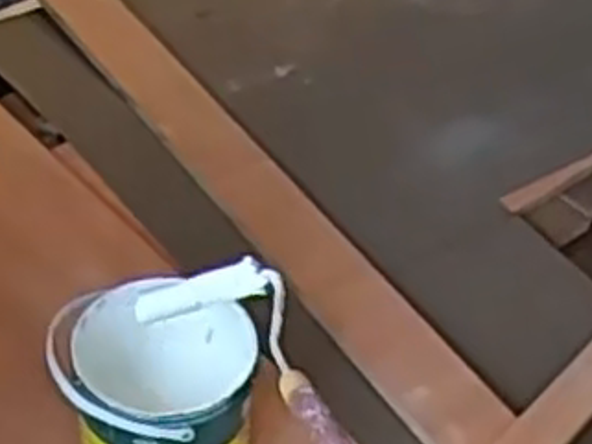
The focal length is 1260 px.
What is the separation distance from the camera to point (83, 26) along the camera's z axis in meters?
1.786

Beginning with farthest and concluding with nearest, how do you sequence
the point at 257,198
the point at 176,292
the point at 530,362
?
the point at 257,198
the point at 530,362
the point at 176,292

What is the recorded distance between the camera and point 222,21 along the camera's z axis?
6.295 feet

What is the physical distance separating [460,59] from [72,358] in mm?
939

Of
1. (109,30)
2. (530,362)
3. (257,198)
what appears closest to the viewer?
(530,362)

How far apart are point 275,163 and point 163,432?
600 millimetres

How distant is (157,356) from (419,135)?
2.156ft

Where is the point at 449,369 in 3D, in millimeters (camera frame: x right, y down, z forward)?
(169, 163, 1386)

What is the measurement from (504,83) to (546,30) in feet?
0.485

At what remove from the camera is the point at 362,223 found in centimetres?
157.7

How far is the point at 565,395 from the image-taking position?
1357 mm

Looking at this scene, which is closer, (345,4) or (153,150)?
(153,150)

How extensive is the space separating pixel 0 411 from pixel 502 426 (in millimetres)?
529

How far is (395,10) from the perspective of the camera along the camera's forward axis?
195.5cm

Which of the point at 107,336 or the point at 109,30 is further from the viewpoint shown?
the point at 109,30

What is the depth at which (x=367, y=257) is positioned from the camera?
1522mm

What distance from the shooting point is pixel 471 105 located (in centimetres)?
179.0

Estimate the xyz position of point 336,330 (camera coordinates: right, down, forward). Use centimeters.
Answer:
(4.5, 12.2, 140.3)

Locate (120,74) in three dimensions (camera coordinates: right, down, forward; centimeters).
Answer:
(-23.8, -20.0, 170.8)

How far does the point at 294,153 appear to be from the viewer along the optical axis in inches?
65.46

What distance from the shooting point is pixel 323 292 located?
145.6 cm

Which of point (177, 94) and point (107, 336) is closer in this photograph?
point (107, 336)

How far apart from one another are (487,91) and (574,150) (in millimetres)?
167
